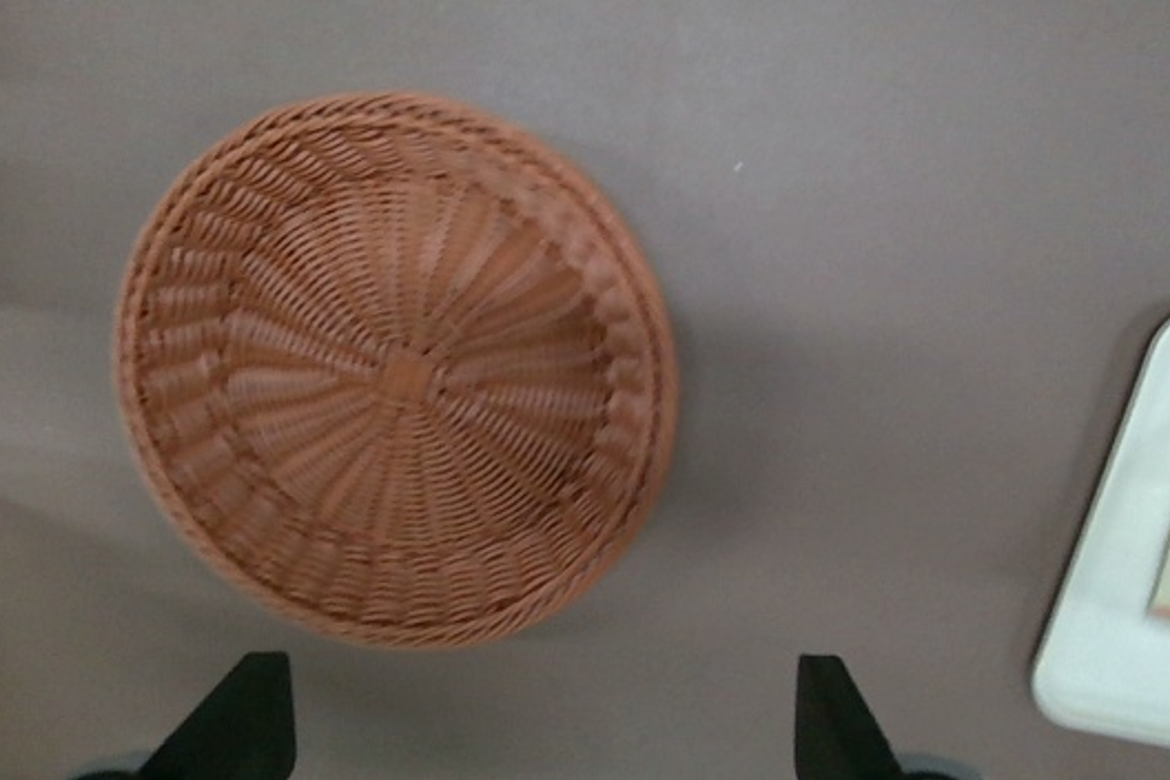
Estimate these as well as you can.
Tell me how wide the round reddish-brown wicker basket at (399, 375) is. The width across the round reddish-brown wicker basket at (399, 375) works out to 28.8 centimeters.
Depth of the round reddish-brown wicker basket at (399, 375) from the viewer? Along the camera's viewing axis, the round reddish-brown wicker basket at (399, 375) is 48.1 centimeters out.
